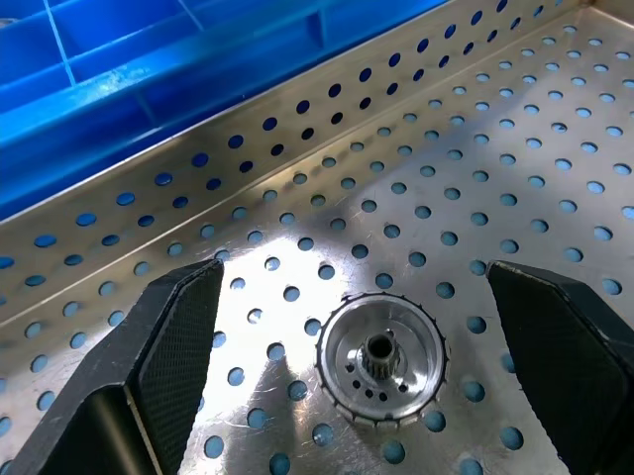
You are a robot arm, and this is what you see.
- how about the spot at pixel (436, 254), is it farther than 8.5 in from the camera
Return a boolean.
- false
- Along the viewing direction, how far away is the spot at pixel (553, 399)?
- around 0.075 m
